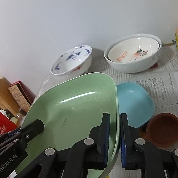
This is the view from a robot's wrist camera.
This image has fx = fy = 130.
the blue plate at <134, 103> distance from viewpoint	30 centimetres
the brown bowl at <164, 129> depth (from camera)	21 centimetres
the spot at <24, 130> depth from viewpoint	14 centimetres
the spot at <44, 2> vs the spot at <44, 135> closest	the spot at <44, 135>
